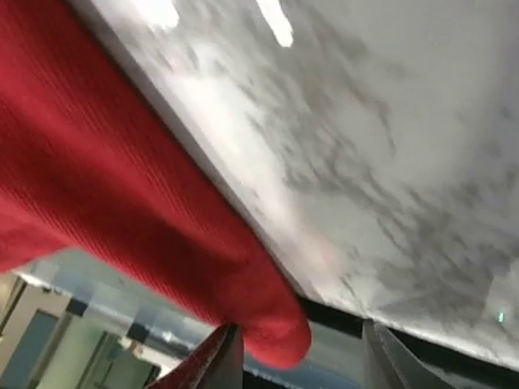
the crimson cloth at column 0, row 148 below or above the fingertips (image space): above
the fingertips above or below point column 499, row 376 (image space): above
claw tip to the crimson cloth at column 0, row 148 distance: 8.8 centimeters
